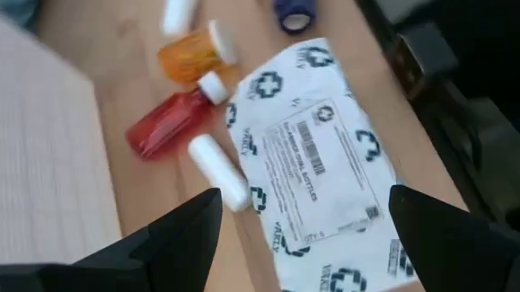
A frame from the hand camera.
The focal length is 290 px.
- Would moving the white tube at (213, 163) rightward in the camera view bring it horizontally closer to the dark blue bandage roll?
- yes
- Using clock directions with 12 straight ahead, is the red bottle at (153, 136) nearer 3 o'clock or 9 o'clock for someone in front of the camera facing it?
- 3 o'clock
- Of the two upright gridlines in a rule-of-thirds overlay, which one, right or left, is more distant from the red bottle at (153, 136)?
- right
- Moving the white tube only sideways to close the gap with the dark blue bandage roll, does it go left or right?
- right
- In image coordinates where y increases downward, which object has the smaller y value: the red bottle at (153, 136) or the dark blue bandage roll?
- the dark blue bandage roll
